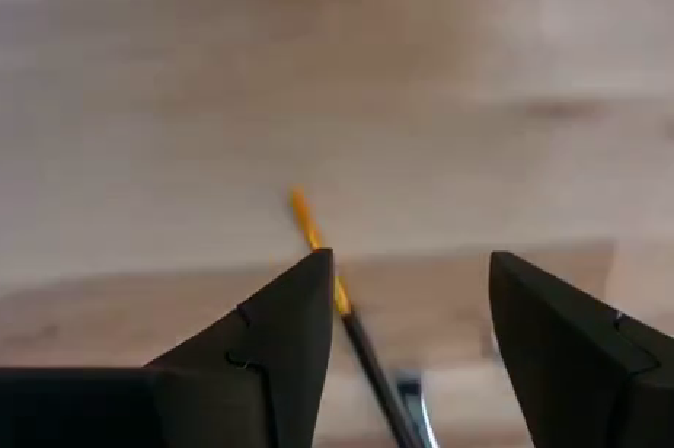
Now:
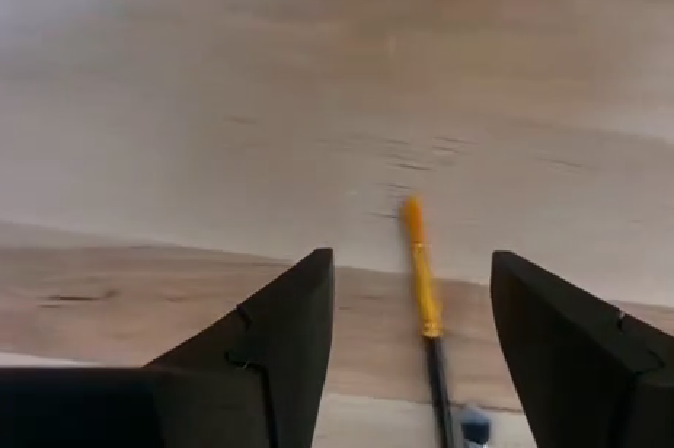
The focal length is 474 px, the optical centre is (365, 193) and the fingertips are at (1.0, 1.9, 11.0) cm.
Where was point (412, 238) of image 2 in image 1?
[305, 227]
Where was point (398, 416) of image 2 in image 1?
[334, 388]
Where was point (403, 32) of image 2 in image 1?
[245, 47]
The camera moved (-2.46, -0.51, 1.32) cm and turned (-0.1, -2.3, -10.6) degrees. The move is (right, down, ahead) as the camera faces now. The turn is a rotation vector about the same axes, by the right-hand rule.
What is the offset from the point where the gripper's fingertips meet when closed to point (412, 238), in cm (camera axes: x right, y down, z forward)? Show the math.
In image 1: (305, 227)
Lens distortion: small
With the camera's turn undone = (305, 227) rotated by (0.1, 2.3, 10.6) degrees = (319, 216)
Shift in x = 319 - 412 = -93 px
Pixels from centre = 319 - 365 = -46 px
Depth = (focal length · move right - pixels from centre · move ahead) / shift = (474 · (-2.46) - (-46) · 1.32) / (-93) = (-1166.04 - (-60.72)) / (-93) = -1105.32 / (-93) = 11.9 cm
Right of the camera = (x - centre x) · depth / focal length = (412 - 365) · 11.9 / 474 = 1.2 cm
Down from the camera = (y - centre y) · depth / focal length = (238 - 193) · 11.9 / 474 = 1.1 cm
Offset = (right, down, depth) - fingertips = (1.2, 1.1, 11.9) - (1.0, 1.9, 11.0) = (0.2, -0.8, 0.9) cm
Between the fingers? maybe
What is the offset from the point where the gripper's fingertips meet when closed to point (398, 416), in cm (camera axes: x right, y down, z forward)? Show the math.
In image 1: (334, 388)
Lens distortion: small
With the camera's turn undone = (334, 388) rotated by (0.1, 2.3, 10.6) degrees = (318, 379)
Shift in x = 318 - 398 = -80 px
Pixels from centre = 318 - 365 = -47 px
Depth = (focal length · move right - pixels from centre · move ahead) / shift = (474 · (-2.46) - (-47) · 1.32) / (-80) = (-1166.04 - (-62.04)) / (-80) = -1104 / (-80) = 13.8 cm
Right of the camera = (x - centre x) · depth / focal length = (398 - 365) · 13.8 / 474 = 1.0 cm
Down from the camera = (y - centre y) · depth / focal length = (416 - 193) · 13.8 / 474 = 6.5 cm
Offset = (right, down, depth) - fingertips = (1.0, 6.5, 13.8) - (1.0, 1.9, 11.0) = (0.0, 4.6, 2.8) cm
Between the fingers? no
